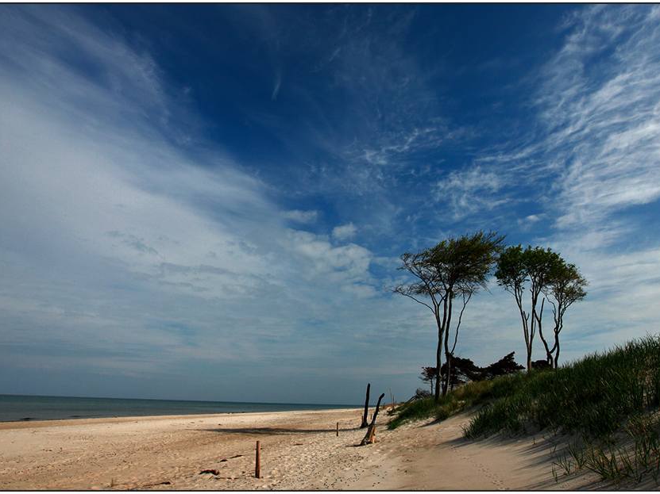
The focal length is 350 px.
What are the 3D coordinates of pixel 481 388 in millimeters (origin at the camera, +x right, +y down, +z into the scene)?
(6700, 6272, 15243)

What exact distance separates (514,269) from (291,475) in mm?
23643

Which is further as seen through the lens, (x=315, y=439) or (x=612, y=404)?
(x=315, y=439)

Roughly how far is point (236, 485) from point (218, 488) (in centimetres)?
51

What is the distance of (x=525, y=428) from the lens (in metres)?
8.19

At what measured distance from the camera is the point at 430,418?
15.8 meters

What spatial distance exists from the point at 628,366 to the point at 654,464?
146 inches

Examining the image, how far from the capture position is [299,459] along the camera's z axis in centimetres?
1167

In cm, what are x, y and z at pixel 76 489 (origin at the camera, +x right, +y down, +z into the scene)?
(-709, 686, 1024)

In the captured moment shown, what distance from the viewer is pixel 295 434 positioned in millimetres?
20095

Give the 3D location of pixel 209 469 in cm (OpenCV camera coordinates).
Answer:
(-368, 690, 1104)

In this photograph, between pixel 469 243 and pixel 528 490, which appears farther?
pixel 469 243

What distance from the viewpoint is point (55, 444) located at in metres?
18.6

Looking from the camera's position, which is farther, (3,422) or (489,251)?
(3,422)

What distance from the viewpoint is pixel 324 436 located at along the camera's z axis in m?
17.6

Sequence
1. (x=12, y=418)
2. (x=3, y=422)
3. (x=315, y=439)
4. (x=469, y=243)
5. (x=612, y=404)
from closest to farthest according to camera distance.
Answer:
1. (x=612, y=404)
2. (x=315, y=439)
3. (x=469, y=243)
4. (x=3, y=422)
5. (x=12, y=418)

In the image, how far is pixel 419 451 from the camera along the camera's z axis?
9936 mm

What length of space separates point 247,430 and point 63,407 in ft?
201

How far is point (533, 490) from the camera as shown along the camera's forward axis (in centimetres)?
530

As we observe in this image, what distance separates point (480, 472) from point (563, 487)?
6.00 ft

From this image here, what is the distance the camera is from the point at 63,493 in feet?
25.5

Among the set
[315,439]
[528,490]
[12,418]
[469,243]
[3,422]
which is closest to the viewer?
[528,490]

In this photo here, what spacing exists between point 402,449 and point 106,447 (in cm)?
1502
